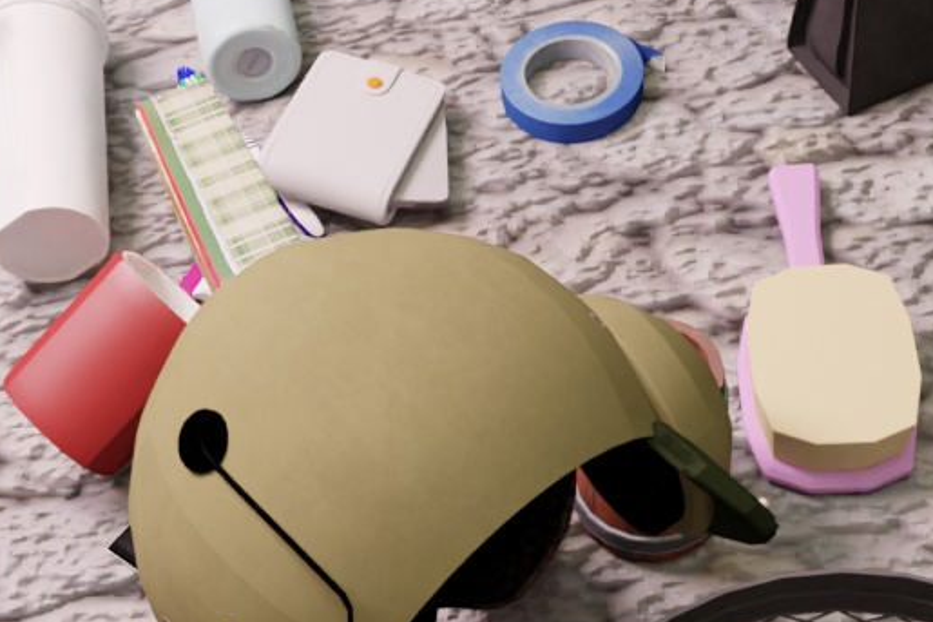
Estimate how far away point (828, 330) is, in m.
0.892
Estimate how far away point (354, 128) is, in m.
1.011
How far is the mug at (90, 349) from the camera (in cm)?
92.4
